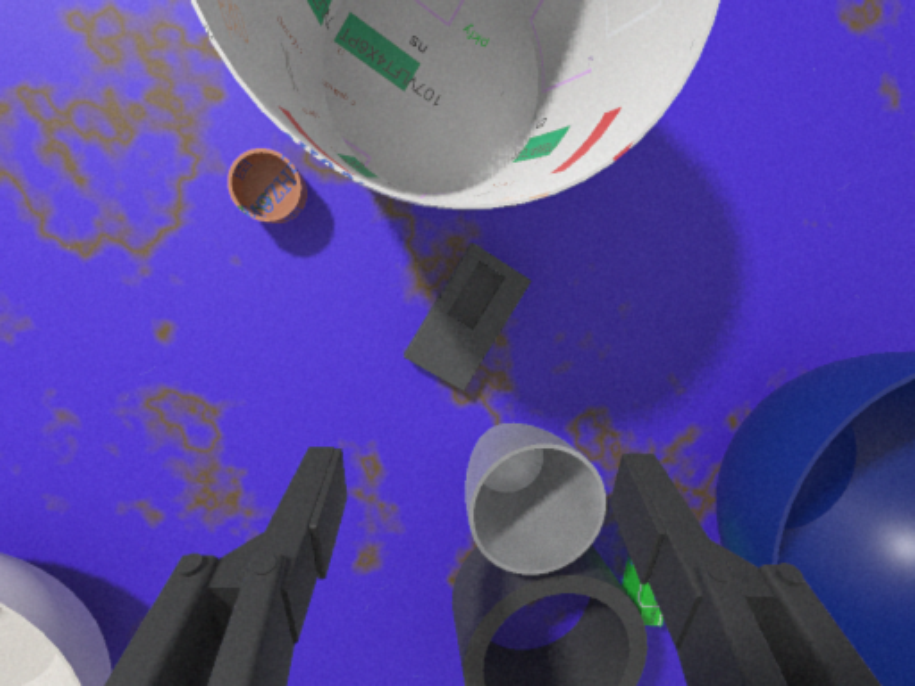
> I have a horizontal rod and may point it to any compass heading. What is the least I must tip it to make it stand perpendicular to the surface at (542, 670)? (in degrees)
0
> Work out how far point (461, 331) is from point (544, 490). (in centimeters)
10
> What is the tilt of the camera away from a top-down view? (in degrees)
12
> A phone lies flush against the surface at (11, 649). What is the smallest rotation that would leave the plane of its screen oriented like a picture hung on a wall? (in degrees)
90
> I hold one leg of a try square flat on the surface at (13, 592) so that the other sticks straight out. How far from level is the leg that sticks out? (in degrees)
4
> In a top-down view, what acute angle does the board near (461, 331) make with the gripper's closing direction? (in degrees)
60
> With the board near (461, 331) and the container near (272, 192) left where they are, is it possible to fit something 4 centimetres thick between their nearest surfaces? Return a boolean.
True
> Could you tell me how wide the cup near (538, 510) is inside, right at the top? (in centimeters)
6
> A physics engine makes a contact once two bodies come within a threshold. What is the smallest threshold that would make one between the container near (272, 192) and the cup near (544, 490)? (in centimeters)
14
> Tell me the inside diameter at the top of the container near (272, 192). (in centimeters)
3
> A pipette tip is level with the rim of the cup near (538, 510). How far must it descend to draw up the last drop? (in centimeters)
5
